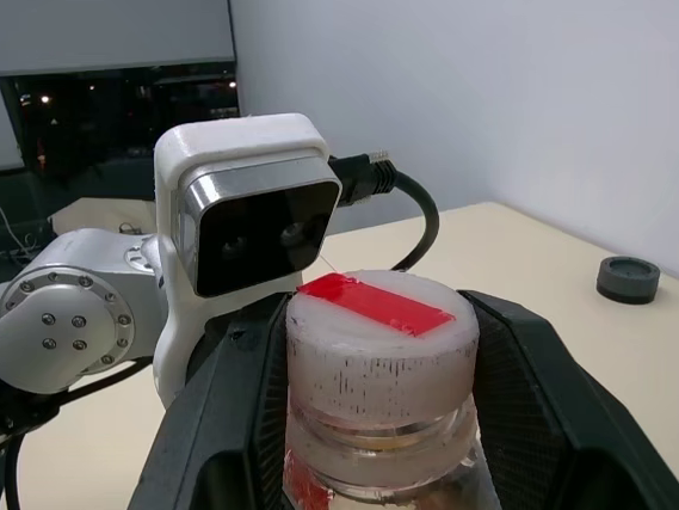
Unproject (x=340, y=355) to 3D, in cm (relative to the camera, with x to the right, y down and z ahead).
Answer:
(0.0, 1.7, 8.0)

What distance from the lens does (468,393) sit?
89 millimetres

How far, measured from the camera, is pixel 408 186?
0.159 metres

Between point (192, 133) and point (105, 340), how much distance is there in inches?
4.70

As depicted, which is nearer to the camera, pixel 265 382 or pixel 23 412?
pixel 265 382

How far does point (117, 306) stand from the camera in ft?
0.618

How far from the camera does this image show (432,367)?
0.079 meters

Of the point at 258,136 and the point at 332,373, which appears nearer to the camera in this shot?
the point at 332,373

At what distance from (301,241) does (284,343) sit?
53 mm

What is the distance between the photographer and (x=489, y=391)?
0.083m

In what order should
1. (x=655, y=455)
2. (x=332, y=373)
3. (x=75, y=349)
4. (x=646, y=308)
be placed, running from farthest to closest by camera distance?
(x=646, y=308) > (x=75, y=349) > (x=332, y=373) > (x=655, y=455)

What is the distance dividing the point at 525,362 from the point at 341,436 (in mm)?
37

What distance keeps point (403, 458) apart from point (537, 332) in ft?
0.113

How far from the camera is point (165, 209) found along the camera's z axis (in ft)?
0.397

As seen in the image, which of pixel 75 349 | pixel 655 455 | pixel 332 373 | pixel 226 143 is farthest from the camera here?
pixel 75 349

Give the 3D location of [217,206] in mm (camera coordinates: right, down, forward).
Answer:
(-27, -11, 106)

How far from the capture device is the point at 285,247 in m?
0.137

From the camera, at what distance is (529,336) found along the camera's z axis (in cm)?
7.5

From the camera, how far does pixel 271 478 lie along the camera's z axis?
0.215ft

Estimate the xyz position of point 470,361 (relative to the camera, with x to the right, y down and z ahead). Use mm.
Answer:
(24, 19, 86)

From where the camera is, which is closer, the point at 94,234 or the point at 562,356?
the point at 562,356

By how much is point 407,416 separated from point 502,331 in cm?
2.2

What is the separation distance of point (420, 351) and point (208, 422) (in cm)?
3.6
